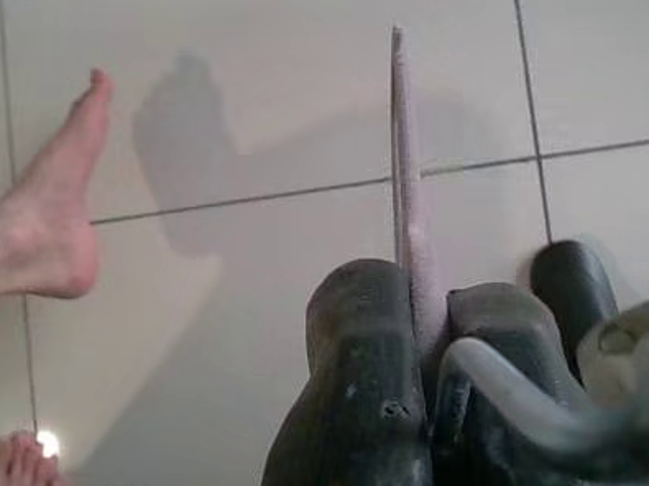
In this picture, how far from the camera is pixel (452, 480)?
Roughly 6.8 cm
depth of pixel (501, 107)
Roughly 62.8 cm
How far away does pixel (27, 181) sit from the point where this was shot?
Roughly 55.9 cm
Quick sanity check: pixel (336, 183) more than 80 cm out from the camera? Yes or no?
No
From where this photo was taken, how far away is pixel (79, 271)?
Roughly 57.4 cm
